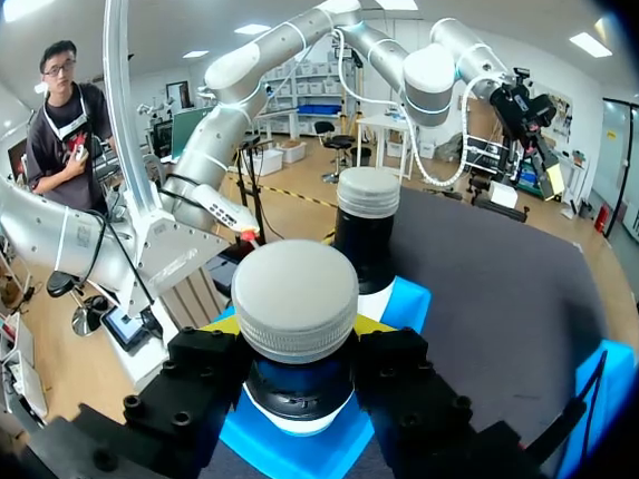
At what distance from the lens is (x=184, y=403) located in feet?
0.15

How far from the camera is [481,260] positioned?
37.4cm

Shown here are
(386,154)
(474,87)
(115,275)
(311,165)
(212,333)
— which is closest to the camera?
(212,333)

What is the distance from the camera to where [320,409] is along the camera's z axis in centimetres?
8.7

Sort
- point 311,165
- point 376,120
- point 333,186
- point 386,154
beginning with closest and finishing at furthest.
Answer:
point 376,120 < point 333,186 < point 311,165 < point 386,154

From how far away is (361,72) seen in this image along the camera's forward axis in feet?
11.15

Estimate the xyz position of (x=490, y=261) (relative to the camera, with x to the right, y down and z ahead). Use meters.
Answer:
(0.330, 0.046, 0.368)

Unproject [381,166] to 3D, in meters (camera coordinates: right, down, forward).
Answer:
(0.808, -0.929, 2.855)

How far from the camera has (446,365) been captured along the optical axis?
226 millimetres

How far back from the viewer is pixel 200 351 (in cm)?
7.0

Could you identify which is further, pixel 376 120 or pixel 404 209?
pixel 376 120

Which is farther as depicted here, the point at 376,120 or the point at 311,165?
the point at 311,165

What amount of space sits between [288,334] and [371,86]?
4528 millimetres

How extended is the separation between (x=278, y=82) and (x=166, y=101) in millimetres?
2889

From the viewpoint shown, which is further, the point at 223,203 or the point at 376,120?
the point at 376,120

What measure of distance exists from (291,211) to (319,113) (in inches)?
108.96

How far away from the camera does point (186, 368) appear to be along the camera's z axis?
6.4cm

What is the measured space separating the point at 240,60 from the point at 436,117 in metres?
0.44

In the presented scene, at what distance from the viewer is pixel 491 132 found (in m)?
2.70

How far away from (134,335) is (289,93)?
4.82 metres

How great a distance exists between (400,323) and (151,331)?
30.17 inches

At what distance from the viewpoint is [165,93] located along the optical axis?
406.8cm

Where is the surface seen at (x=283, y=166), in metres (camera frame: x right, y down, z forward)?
(-0.473, -0.977, 3.029)
